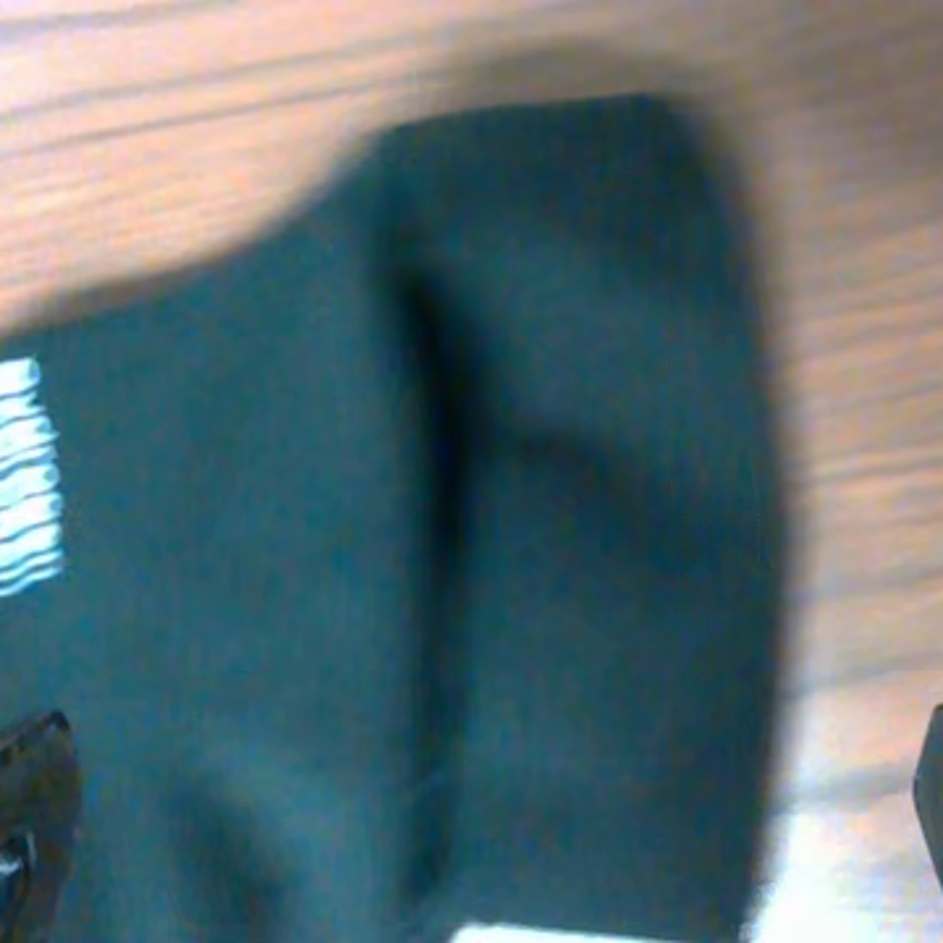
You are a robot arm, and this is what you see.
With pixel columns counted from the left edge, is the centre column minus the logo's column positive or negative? Positive.
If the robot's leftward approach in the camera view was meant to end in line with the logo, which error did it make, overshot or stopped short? Stopped short.
